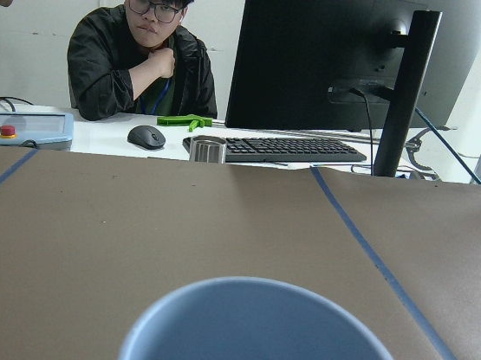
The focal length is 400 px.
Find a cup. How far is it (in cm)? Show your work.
Location: (208, 149)
Opposite edges: (190, 147), (225, 150)
Span in the image = √((225 - 190)² + (150 - 147)²) = 35 px
Actual span ≈ 5.5 cm
Depth = focal length · actual span / span in the image = 400 · 5.5 / 35 = 62.9 cm
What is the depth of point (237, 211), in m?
0.45
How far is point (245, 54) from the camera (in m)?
0.59
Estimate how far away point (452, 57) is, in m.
0.75
